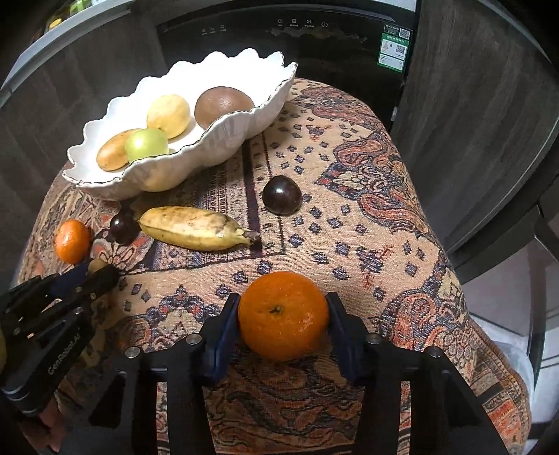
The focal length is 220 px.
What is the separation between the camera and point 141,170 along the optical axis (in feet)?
0.36

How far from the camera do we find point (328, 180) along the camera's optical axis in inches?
6.87

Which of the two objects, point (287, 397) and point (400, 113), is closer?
point (287, 397)

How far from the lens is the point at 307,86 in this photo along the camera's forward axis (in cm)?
27.0

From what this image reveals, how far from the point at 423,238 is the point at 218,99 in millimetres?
218

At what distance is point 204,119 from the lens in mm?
175

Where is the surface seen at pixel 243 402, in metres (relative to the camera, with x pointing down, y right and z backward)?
(0.095, -0.023, -0.100)

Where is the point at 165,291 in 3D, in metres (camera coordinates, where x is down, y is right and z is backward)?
(0.036, -0.084, -0.136)

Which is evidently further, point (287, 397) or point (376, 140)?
point (376, 140)

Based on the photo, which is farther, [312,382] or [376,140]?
[376,140]

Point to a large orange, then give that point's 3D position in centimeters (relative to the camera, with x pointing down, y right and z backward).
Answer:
(283, 315), at (3.2, 0.0, -9.0)

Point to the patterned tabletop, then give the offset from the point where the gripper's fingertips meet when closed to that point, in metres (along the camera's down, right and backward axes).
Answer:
[367, 196], offset (-0.073, 0.068, -0.034)

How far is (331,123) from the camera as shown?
216mm

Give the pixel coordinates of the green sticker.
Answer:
[395, 49]

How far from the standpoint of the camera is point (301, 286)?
0.10 m

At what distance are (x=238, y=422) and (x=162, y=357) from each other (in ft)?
0.23

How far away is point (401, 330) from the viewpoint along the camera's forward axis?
11.4 cm

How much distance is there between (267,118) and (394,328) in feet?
0.60

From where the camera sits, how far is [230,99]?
0.547ft

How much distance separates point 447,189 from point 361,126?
0.33 meters
